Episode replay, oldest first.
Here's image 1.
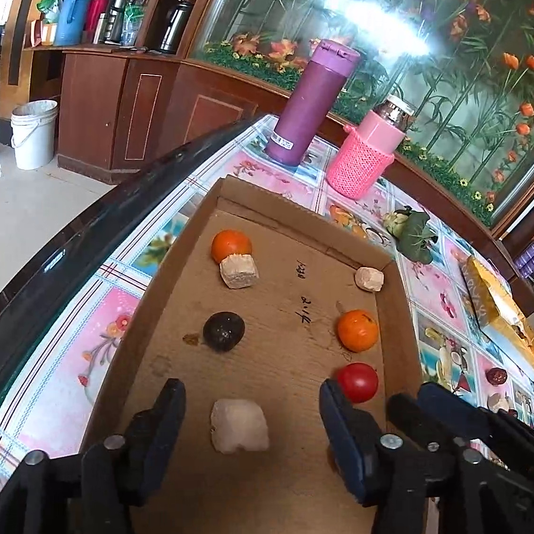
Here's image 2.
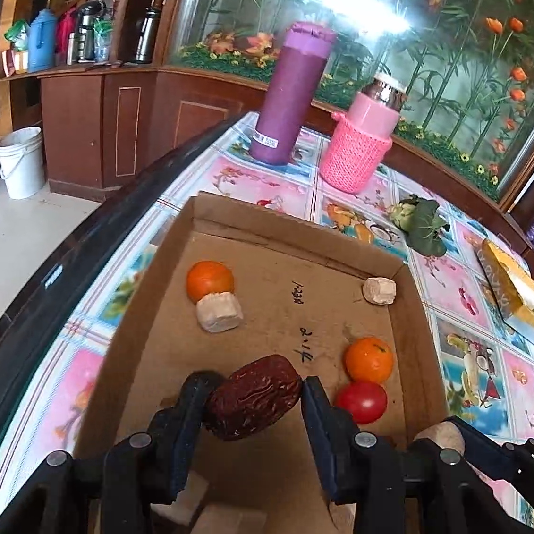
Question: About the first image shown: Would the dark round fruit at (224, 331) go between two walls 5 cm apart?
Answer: yes

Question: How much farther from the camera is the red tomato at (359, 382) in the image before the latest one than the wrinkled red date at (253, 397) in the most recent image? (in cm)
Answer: 7.9 cm

